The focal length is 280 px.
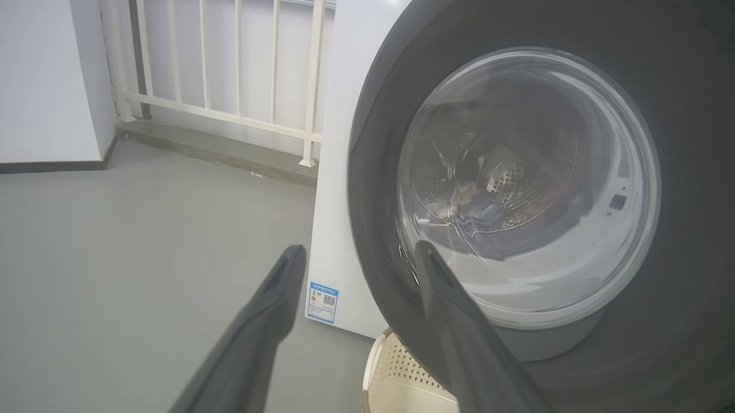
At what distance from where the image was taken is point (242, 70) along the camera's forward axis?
1118 mm

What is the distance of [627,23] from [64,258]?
3.896 ft

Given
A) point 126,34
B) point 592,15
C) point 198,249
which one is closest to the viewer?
point 592,15

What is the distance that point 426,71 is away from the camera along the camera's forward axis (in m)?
0.366

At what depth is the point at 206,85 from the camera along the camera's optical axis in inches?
46.18

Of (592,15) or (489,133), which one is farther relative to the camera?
(489,133)

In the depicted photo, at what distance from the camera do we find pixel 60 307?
0.563 meters

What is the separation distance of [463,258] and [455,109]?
0.264 metres

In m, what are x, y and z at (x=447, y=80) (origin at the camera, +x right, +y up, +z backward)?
(0.110, 0.173, -0.379)

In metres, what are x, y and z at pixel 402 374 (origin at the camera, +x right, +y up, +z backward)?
(0.070, -0.336, -0.562)

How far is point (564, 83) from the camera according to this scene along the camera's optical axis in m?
0.356

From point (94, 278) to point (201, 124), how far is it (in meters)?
0.893

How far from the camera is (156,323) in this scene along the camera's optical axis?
57.8 centimetres

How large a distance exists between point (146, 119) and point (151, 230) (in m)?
0.863

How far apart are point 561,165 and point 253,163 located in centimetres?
113.6

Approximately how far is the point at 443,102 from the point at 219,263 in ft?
2.311

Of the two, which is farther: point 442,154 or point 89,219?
point 89,219

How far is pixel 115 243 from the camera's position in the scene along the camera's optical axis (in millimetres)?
758

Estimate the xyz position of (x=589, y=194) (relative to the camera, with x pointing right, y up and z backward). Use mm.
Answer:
(345, 19, -424)

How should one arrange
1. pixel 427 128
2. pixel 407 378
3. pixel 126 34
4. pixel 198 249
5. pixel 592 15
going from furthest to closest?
pixel 126 34
pixel 198 249
pixel 407 378
pixel 427 128
pixel 592 15

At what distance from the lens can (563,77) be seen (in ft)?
1.149

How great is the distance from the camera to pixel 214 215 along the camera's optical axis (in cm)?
95.8

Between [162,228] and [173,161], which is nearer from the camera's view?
[162,228]
